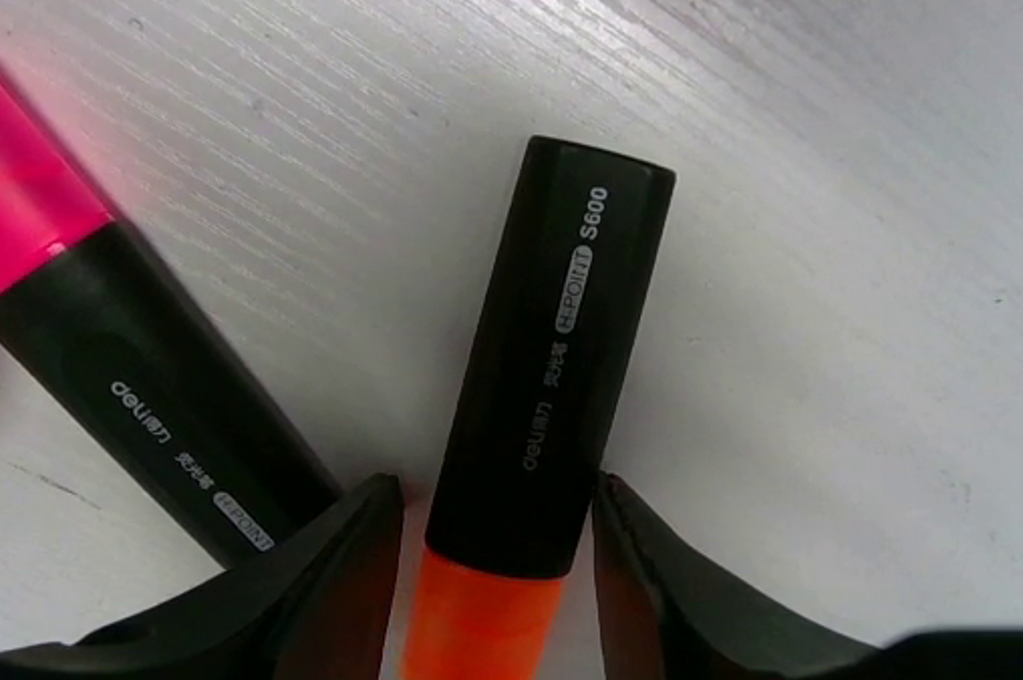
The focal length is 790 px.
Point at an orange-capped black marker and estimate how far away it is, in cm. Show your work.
Position in the image: (546, 373)
Opposite edges: (455, 410), (603, 449)
Span in pixels = sqrt((603 - 455)^2 + (449 - 410)^2) = 153 px
True span: about 2.6 cm
Distance from the camera = focal length * true span / span in pixels = 790 * 2.6 / 153 = 13.4 cm
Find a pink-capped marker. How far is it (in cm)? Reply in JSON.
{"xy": [105, 353], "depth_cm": 12.1}
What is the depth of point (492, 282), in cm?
13.0
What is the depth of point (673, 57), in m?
0.123
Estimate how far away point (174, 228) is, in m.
0.130
